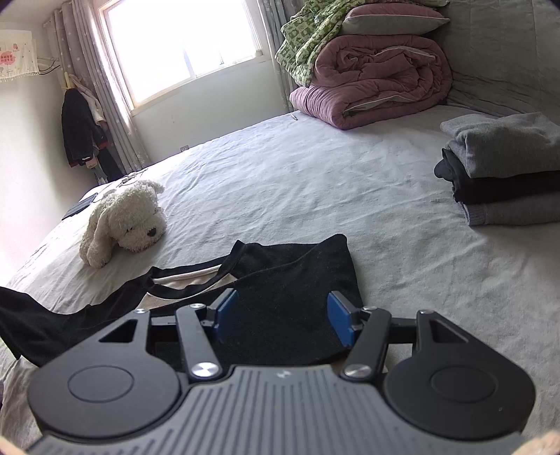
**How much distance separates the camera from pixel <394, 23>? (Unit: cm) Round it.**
roughly 57 centimetres

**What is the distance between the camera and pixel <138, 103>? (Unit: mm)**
roughly 2087 millimetres

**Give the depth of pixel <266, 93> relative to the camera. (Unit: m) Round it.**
roughly 2.11 metres

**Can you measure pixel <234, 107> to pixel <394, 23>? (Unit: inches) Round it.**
roughly 72 inches

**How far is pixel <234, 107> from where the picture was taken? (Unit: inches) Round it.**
roughly 85 inches

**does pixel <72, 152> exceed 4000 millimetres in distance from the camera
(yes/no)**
no

